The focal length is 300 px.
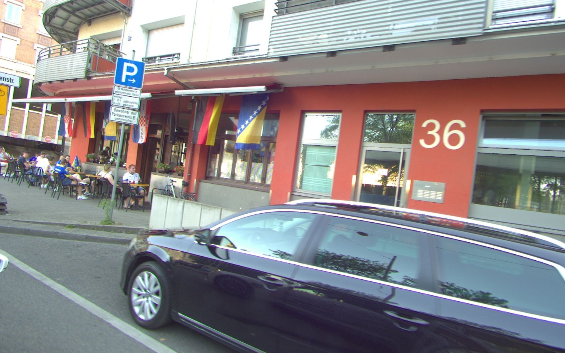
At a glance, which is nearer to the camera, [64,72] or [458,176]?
[458,176]

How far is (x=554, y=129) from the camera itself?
6.36 meters

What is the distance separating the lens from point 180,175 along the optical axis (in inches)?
380

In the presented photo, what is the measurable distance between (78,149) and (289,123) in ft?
34.2

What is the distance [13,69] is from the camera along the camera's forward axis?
29.6m

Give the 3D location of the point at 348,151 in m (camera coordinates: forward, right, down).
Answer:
(6.87, 1.53, -0.55)

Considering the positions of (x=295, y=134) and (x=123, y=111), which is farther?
(x=295, y=134)

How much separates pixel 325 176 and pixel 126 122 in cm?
472

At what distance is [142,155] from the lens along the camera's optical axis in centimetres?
1115

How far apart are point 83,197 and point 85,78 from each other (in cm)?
391

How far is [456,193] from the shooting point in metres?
5.72

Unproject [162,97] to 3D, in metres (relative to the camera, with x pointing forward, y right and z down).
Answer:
(9.40, -3.76, -2.39)

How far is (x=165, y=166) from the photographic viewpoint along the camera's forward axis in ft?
33.3

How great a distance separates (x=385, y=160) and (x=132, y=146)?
9.21m

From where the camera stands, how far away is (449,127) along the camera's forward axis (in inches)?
231

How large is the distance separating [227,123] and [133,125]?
25.1ft

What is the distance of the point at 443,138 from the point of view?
19.4 ft

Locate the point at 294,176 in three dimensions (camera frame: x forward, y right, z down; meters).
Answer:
(7.58, 0.29, 0.00)

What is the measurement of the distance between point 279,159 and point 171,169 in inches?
180

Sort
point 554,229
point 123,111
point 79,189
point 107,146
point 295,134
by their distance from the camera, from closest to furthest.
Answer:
point 554,229, point 123,111, point 295,134, point 79,189, point 107,146

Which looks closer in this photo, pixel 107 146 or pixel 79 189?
pixel 79 189

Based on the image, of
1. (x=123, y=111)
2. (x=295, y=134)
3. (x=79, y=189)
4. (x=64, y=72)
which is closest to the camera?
(x=123, y=111)

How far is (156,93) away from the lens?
30.2ft
